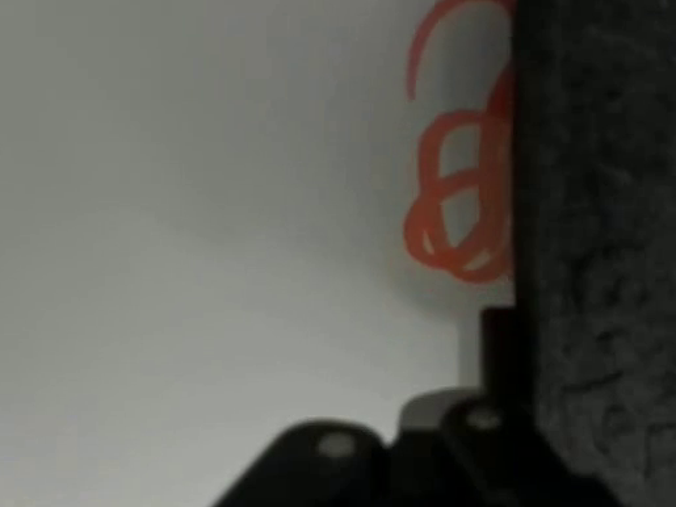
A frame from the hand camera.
**Question:** What's the camera depth reading for the red scribble seen at (461,205) in cm?
**Answer:** 16.5

**Question:** What's the depth of the spot at (0,86) in this frame in cm?
**Answer:** 17.0

**Question:** What's the range from the camera to the spot at (608,117) in cm?
**Answer:** 12.7

